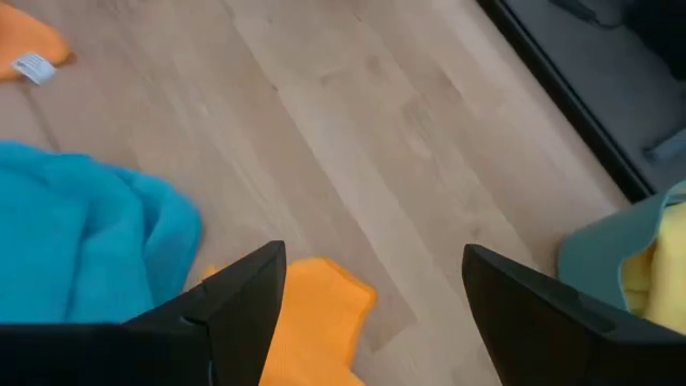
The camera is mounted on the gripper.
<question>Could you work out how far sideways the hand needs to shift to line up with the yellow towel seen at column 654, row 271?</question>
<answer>Right by 23.0 cm</answer>
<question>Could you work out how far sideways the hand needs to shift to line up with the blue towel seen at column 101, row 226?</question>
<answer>Left by 18.6 cm</answer>
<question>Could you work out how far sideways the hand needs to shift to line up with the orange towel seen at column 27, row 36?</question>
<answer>Left by 28.0 cm</answer>
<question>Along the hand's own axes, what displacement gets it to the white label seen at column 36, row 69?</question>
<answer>Left by 27.1 cm; up by 5.2 cm; forward by 21.5 cm</answer>
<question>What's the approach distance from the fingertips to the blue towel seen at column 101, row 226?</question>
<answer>13.0 cm</answer>
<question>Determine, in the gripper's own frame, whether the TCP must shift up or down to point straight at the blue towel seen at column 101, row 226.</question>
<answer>Down</answer>
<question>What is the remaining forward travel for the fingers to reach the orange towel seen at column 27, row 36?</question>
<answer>22.7 cm</answer>
